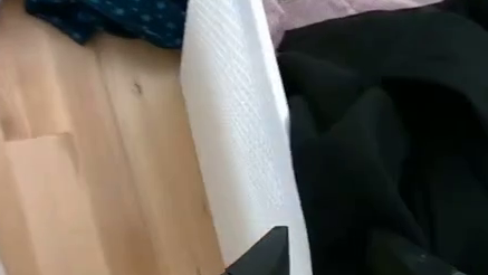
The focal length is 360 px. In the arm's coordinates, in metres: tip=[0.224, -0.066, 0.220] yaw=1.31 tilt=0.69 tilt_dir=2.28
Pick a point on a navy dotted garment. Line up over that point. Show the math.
Navy dotted garment: at (132, 7)
Where the gripper would land: (188, 248)
Gap right in the image ≈ -0.063 m
Gap up in the image ≈ 0.183 m
Image right, in the arm's axes = (cos(yaw), sin(yaw)) = (cos(1.31), sin(1.31)) = (0.258, 0.966)
Image up, in the arm's axes = (-sin(yaw), cos(yaw)) = (-0.966, 0.258)
Move = gap right × image right + gap up × image up = -0.063 × (0.258, 0.966) + 0.183 × (-0.966, 0.258) = (-0.193, -0.014) m
Target = tip + move = (0.224, -0.066) + (-0.193, -0.014) = (0.031, -0.080) m
Length of the move = √((-0.193)² + (-0.014)²) = 0.194 m
Lined up before moving (within 0.02 m)? 0.194 ≥ 0.02, so no
